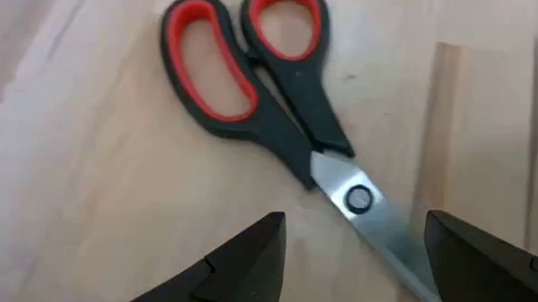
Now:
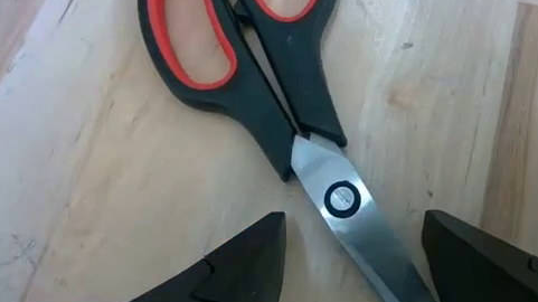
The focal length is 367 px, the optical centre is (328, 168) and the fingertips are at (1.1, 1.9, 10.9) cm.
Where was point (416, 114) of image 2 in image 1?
[359, 132]
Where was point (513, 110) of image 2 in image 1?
[435, 129]
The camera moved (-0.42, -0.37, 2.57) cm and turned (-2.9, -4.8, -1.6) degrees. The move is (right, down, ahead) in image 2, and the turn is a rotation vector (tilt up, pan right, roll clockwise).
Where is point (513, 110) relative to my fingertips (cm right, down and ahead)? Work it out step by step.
In image 1: (435, 129)
Lens distortion: small
With the camera's turn undone = (435, 129) rotated by (2.9, 4.8, 1.6) degrees = (471, 112)
Shift in x = 471 − 513 = -42 px
Pixels from centre = 471 − 328 = 143 px
Depth = (focal length × move right − pixels from centre × move ahead) / shift = (367 × (-0.42) − 143 × 2.57) / (-42) = (-154.14 − 367.51) / (-42) = -521.65 / (-42) = 12.4 cm
Right of the camera = (x − centre x) × depth / focal length = (513 − 328) × 12.4 / 367 = 6.3 cm
Down from the camera = (y − centre y) × depth / focal length = (110 − 168) × 12.4 / 367 = -2.0 cm
Offset = (right, down, depth) − fingertips = (6.3, -2.0, 12.4) − (1.1, 1.9, 10.9) = (5.2, -3.9, 1.5) cm
Between the fingers? no
